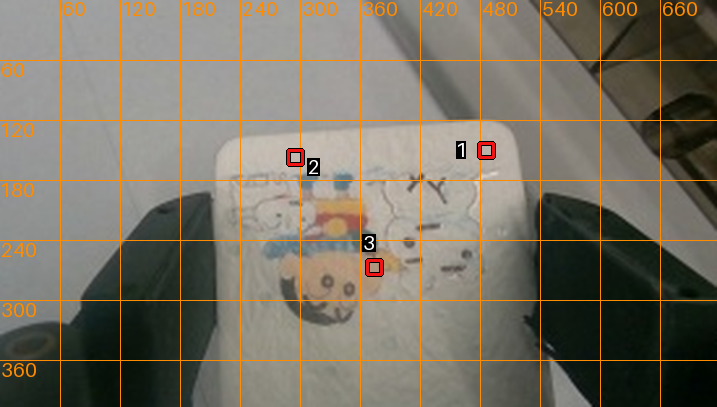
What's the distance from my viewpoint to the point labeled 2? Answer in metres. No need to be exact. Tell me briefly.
It's roughly 0.09 m from the lens.

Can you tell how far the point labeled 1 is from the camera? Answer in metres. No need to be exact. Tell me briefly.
Approximately 0.09 m.

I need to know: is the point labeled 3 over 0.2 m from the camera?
no

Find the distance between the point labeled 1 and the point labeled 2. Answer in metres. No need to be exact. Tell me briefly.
Straight line: 0.03 m.

